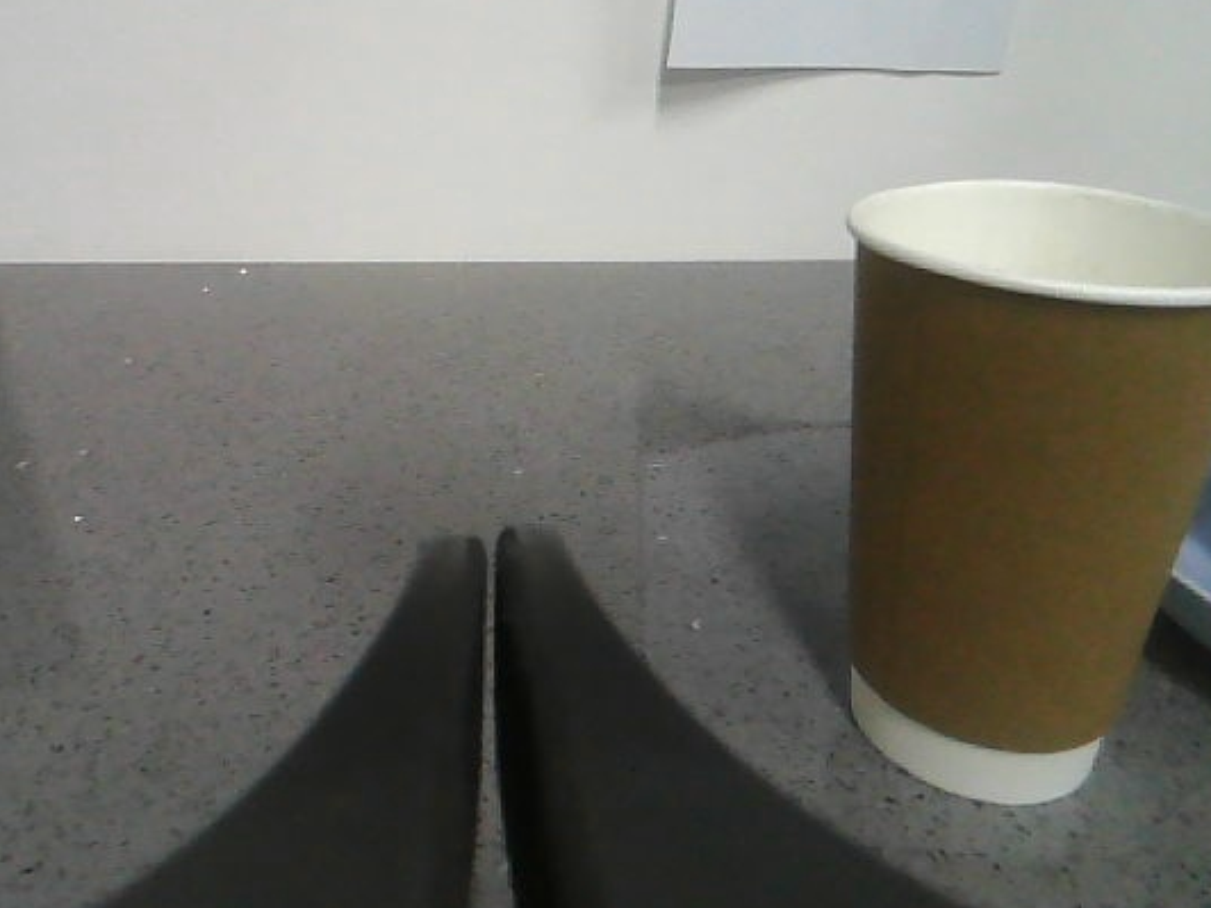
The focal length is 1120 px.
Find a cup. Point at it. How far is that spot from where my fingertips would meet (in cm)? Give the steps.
Where the fingertips would meet: at (484, 604), depth: about 12.0 cm
Cup: at (1027, 485), depth: about 23.1 cm
Forward = object depth - fingertip depth = 23.1 - 12.0 = 11.1 cm
Right of the fingertips: about 11.1 cm
Down from the fingertips: about 0.3 cm
Distance = sqrt(forward^2 + right^2 + down^2) = sqrt(11.1^2 + 11.1^2 + 0.3^2) = 15.7 cm
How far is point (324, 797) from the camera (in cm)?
7.1
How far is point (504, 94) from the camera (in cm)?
64.2
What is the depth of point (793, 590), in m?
0.34
